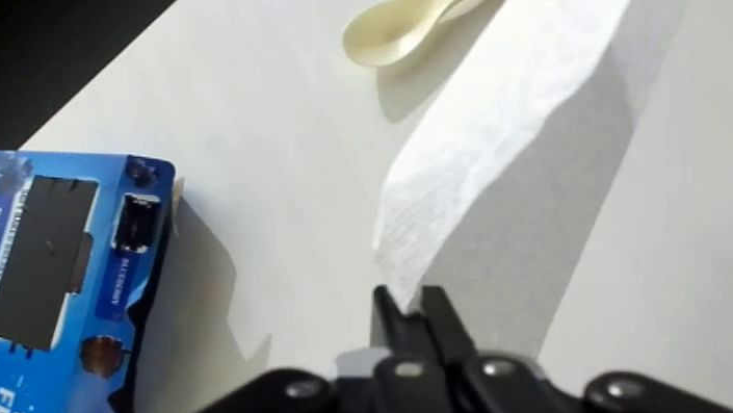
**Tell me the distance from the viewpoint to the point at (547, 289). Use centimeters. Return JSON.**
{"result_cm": 18.0}

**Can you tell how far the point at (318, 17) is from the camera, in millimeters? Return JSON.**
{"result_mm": 417}

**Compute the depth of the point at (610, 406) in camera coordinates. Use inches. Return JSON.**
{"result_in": 4.7}

